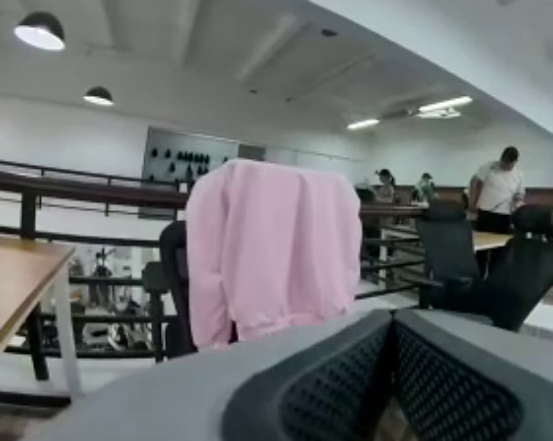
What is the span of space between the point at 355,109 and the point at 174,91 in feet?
14.405

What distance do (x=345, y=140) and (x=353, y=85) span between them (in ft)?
4.997

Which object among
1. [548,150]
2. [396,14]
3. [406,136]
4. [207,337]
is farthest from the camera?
[406,136]

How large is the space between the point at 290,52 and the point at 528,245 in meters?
5.551

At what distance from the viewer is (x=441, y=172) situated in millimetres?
6051

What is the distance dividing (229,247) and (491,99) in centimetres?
315.9

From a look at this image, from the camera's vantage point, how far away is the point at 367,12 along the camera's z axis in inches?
67.61

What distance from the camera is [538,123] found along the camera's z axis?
8.942 feet

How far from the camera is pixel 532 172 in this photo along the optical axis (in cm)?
431.2

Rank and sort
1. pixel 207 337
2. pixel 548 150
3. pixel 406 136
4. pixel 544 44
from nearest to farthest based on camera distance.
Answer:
pixel 207 337, pixel 544 44, pixel 548 150, pixel 406 136

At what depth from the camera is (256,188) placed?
25.13 inches

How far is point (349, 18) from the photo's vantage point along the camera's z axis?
1674mm

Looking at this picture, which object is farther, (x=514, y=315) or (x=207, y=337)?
(x=514, y=315)

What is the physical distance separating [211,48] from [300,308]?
258.42 inches

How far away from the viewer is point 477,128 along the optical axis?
5224 mm

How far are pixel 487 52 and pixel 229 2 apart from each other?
4008mm

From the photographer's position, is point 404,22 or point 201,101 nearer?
point 404,22

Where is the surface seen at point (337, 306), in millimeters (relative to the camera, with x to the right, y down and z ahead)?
(131, 199, 678)

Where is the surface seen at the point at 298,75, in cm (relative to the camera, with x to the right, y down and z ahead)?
(34.3, -325.2, 634.5)

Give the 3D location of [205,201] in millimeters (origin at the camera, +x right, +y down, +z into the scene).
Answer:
(-152, -38, 671)

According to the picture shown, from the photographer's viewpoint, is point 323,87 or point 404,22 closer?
point 404,22

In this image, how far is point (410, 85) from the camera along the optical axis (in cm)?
541.9

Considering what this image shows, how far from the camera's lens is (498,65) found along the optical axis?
7.662 ft
